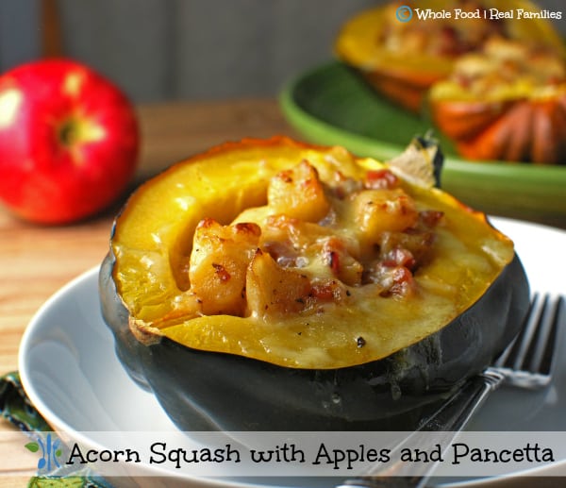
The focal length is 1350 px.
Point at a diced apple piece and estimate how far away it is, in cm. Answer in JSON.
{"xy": [222, 265], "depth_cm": 37.1}
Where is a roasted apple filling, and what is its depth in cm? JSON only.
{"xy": [312, 245], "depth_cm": 38.7}
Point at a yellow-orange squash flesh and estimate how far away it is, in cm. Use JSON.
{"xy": [298, 328], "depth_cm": 36.4}
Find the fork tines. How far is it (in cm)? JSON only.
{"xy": [533, 344], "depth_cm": 44.2}
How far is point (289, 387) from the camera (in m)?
0.359
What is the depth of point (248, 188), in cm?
42.3
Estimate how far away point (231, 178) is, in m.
0.424
